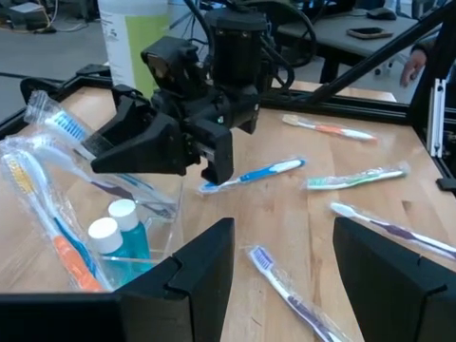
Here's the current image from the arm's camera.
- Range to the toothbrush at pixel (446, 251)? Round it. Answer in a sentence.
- That's 38 cm.
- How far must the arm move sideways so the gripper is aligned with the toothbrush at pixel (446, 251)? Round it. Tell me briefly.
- 23 cm right, more or less.
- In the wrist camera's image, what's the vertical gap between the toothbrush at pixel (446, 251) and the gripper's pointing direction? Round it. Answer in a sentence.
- Offset is 16 cm down.
